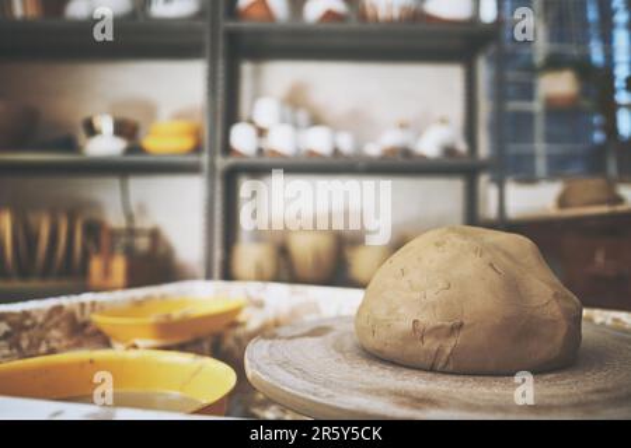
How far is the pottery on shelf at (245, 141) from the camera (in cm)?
185.9
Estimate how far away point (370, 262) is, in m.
1.866
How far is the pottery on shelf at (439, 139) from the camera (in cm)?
187.9
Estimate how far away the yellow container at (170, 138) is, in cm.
188.0
